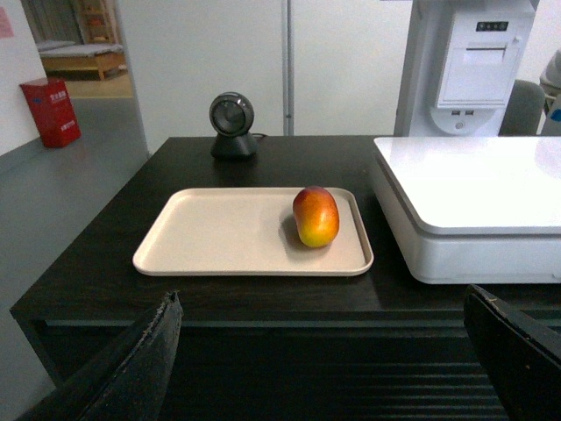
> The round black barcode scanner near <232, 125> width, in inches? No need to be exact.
3 in
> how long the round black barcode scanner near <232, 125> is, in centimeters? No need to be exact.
13 cm
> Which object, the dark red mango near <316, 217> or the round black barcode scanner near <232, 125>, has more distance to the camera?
the round black barcode scanner
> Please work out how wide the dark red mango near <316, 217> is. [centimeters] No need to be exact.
6 cm
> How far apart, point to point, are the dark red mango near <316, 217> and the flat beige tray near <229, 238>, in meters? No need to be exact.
0.13 m
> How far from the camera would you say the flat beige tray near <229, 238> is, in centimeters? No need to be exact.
49 cm
